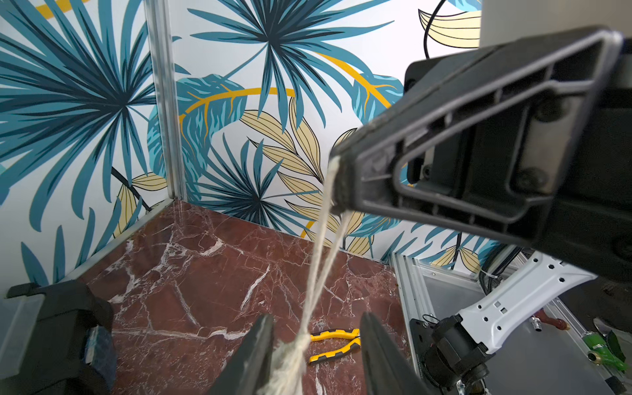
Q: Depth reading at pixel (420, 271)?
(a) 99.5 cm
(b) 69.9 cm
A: b
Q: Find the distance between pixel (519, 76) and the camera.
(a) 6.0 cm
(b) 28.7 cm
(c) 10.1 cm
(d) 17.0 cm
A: a
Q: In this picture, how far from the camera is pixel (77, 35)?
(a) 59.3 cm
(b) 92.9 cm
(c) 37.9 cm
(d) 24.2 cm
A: c
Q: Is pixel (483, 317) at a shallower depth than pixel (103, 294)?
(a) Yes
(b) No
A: a
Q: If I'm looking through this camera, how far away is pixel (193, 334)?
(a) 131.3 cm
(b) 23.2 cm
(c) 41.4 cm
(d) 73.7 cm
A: c
